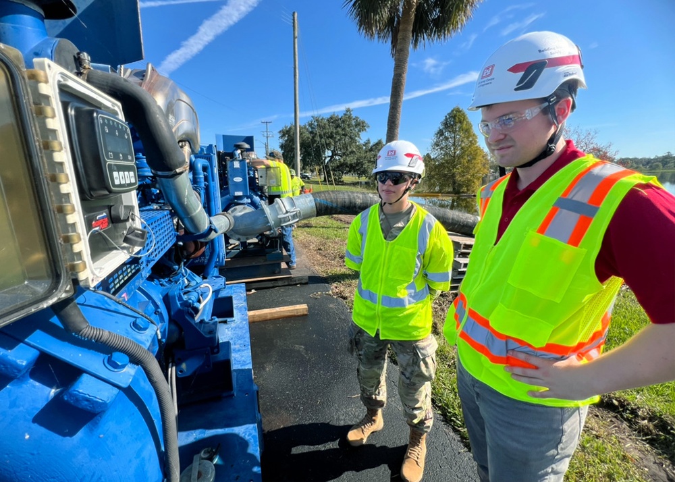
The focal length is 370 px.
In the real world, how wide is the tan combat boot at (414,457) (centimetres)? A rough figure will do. Close to 9 cm.
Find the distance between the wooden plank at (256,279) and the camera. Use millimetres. It's 4144 mm away.
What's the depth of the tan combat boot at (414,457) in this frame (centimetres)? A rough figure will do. 178 cm or so.
